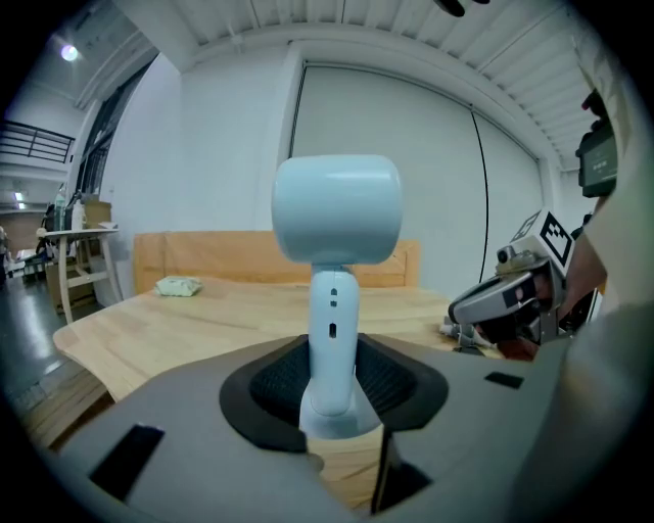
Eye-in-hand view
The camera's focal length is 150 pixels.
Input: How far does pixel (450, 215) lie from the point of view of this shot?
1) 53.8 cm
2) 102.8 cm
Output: 2
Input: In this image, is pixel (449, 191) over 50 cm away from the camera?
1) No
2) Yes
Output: 2
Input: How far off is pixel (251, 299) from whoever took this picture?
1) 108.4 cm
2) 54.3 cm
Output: 2
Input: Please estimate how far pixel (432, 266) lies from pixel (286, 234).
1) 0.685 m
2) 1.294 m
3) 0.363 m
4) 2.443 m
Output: 2
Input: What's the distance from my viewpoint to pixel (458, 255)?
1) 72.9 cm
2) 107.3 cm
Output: 2
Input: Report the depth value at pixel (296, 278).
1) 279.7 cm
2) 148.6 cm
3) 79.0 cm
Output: 3
